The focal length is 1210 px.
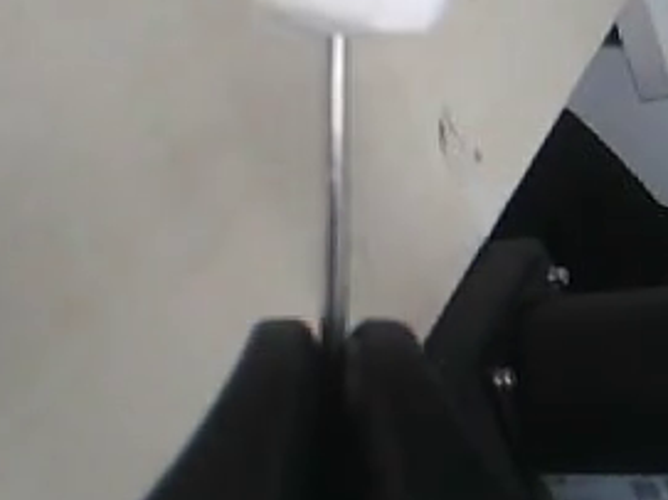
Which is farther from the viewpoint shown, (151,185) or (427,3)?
(151,185)

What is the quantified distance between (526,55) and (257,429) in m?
0.53

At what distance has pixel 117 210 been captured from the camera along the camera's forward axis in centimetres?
33.2

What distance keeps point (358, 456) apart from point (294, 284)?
12.07 inches

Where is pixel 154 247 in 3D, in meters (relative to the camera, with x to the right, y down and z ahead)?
(-0.051, -0.001, 0.343)

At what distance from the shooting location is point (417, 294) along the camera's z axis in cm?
46.8

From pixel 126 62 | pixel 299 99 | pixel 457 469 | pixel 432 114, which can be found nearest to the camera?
pixel 457 469

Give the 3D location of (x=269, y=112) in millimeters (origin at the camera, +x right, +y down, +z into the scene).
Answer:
(-21, -46, 402)

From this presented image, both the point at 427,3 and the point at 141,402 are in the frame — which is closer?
the point at 427,3

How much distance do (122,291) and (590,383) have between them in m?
0.19

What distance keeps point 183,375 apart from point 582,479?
0.18m

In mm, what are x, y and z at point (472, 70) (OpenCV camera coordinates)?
(62, -81, 542)

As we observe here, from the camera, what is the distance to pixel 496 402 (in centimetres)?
45.2

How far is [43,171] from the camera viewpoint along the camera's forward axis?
0.31 m

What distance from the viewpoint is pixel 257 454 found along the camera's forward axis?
9.1cm

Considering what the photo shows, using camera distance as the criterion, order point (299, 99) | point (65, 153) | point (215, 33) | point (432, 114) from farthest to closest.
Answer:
point (432, 114) > point (299, 99) > point (215, 33) > point (65, 153)

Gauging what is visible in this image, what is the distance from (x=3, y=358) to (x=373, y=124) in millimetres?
205

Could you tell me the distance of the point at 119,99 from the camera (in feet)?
1.11

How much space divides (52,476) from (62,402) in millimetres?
17

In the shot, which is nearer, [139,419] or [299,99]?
[139,419]

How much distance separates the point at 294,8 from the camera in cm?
10.0

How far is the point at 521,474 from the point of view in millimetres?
467

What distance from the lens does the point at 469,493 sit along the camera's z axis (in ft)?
0.28
